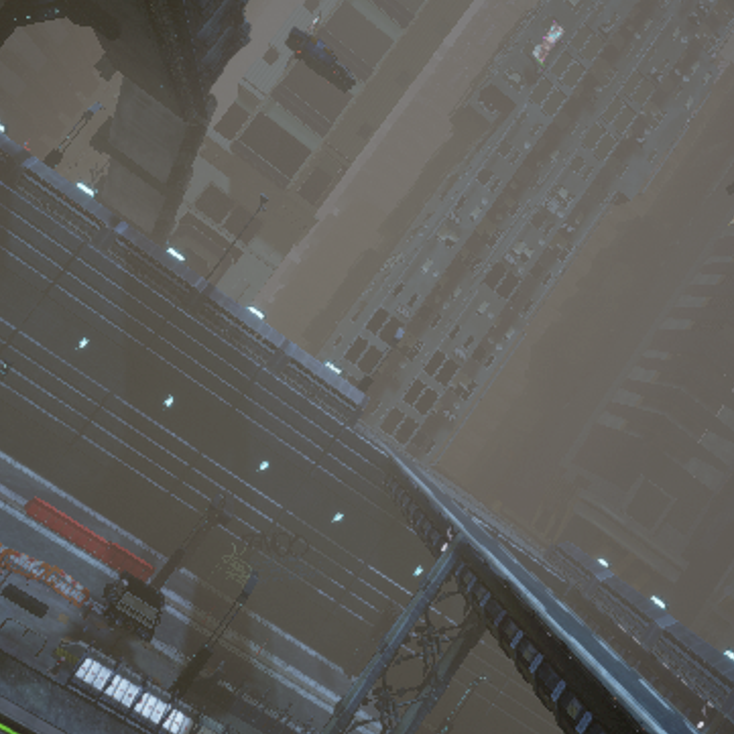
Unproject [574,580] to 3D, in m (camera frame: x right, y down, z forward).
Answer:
(13.27, 13.46, 43.01)

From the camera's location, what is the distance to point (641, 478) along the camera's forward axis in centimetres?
5959

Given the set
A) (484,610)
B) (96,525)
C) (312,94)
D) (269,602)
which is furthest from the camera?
(312,94)

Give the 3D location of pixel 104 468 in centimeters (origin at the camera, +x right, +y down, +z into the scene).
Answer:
(-1480, 557, 3706)

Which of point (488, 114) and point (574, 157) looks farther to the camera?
point (488, 114)

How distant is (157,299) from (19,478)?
38.5 feet

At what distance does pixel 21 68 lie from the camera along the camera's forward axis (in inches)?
2193

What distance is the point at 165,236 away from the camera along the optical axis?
4525cm

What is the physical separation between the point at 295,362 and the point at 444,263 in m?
20.2

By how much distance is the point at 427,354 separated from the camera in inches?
2143

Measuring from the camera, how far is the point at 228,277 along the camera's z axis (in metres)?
56.0

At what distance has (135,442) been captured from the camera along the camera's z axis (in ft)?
121

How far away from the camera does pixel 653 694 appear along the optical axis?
19.5m

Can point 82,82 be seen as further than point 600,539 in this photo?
Yes

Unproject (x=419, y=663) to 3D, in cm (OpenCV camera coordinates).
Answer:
(322, 1797, 4143)

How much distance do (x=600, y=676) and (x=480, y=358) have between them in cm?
4182

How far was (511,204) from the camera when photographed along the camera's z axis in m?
56.0

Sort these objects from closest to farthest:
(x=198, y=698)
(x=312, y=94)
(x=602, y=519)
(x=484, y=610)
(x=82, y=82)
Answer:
1. (x=484, y=610)
2. (x=198, y=698)
3. (x=312, y=94)
4. (x=602, y=519)
5. (x=82, y=82)

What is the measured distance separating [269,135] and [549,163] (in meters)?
24.5

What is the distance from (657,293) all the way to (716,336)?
10154mm

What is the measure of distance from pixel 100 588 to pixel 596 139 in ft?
166

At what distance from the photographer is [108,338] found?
3625 cm

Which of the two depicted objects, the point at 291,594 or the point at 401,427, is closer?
the point at 291,594
